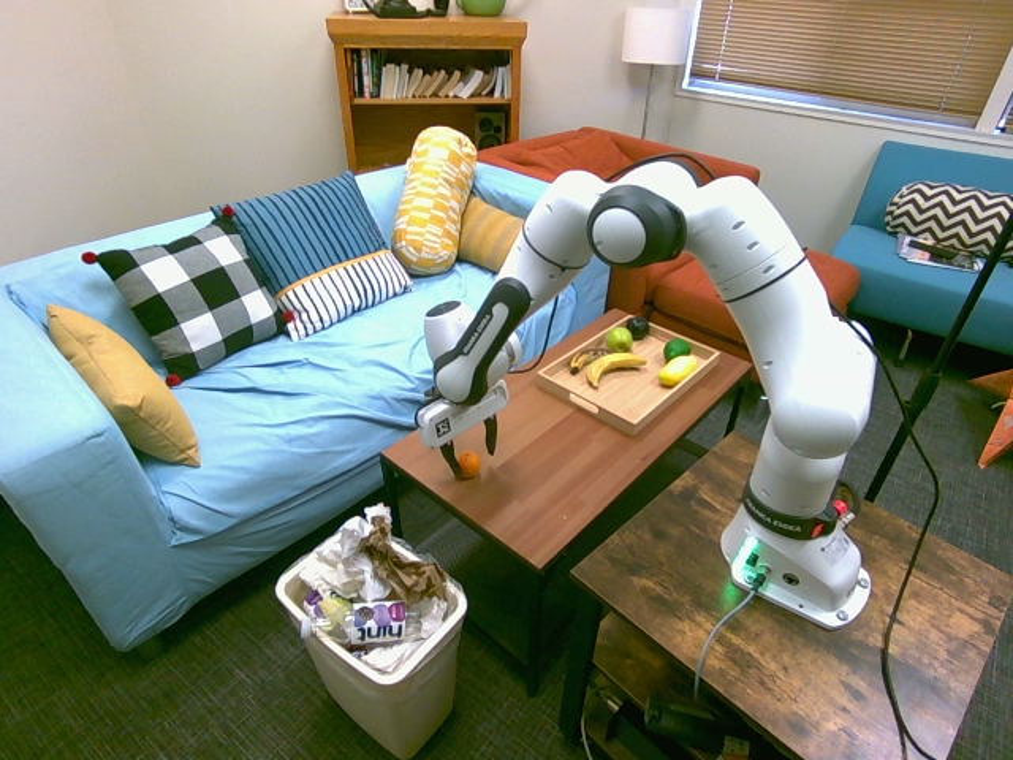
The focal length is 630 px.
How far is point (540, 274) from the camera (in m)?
0.92
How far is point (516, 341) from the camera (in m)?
1.10
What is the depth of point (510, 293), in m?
0.93
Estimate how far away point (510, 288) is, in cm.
92.4
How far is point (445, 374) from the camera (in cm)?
102.2
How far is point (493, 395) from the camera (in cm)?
124.3
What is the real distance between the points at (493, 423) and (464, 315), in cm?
26.8
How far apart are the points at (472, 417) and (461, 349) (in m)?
0.25
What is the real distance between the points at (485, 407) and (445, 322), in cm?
21.9
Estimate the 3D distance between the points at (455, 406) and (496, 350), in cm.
24.3
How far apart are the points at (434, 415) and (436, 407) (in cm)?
1.8
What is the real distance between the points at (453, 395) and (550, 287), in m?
0.24
